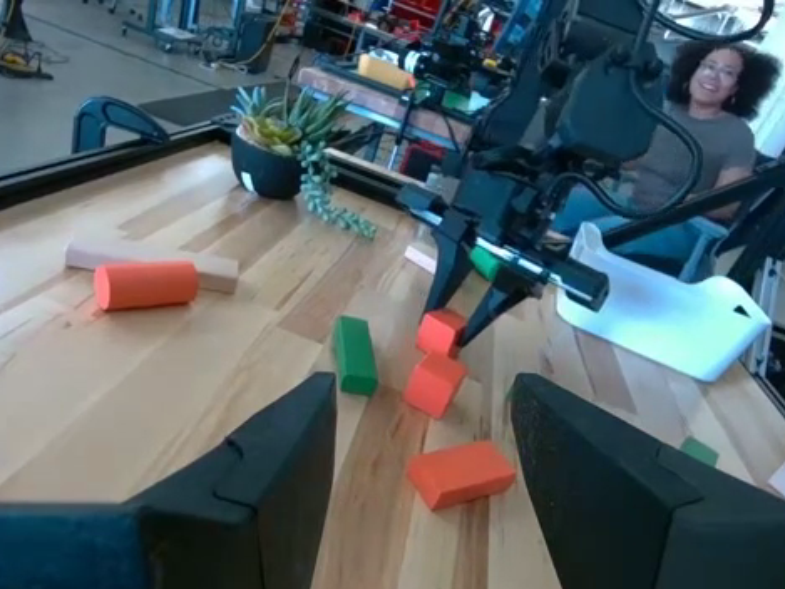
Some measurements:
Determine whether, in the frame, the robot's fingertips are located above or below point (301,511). Above
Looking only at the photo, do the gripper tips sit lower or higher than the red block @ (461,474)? Higher
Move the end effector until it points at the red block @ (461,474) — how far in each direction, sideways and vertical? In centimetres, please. Right 3.3 centimeters, down 14.1 centimeters
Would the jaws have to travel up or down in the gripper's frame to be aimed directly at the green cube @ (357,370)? Down
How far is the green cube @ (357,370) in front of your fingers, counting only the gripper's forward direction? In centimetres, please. 23.3 centimeters
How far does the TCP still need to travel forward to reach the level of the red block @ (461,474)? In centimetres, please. 16.2 centimeters
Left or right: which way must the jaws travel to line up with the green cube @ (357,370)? Left
